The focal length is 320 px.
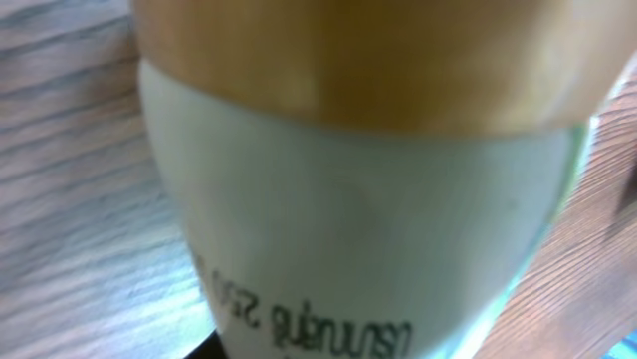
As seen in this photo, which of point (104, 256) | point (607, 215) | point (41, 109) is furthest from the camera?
point (607, 215)

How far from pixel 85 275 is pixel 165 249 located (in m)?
0.03

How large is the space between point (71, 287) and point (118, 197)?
0.143ft

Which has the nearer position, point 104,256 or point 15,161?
point 15,161

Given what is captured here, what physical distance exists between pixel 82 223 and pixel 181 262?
44mm

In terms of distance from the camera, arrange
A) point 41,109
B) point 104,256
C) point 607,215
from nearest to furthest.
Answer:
point 41,109
point 104,256
point 607,215

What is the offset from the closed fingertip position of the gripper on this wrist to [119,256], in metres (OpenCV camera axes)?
(-0.084, -0.001, 0.043)

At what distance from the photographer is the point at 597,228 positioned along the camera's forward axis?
334 millimetres

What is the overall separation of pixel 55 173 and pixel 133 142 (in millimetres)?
29

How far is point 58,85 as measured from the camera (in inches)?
4.34

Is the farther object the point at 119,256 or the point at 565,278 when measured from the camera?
the point at 565,278

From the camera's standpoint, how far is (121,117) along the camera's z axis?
12.1 centimetres

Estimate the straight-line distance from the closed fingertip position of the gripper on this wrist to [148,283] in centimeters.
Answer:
9.3

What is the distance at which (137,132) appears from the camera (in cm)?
12.4

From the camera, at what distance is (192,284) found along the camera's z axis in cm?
15.6

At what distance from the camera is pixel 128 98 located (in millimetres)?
120

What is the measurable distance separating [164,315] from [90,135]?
0.09m

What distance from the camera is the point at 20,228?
4.67 inches

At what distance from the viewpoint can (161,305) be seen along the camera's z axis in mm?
152

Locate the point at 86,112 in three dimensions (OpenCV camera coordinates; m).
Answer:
(-0.083, -0.024, 0.116)

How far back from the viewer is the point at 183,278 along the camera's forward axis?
0.15 metres

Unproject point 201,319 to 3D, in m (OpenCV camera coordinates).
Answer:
(-0.058, 0.072, 0.164)

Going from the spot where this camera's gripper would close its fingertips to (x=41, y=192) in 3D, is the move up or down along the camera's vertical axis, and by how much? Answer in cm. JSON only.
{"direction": "up", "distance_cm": 2.9}

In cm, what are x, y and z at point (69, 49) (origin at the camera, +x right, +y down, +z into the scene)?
(-8.4, -4.4, 10.9)

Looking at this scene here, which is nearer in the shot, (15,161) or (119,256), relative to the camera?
(15,161)

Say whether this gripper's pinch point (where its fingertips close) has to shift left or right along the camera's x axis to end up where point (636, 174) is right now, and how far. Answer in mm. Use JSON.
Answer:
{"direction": "right", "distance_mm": 331}
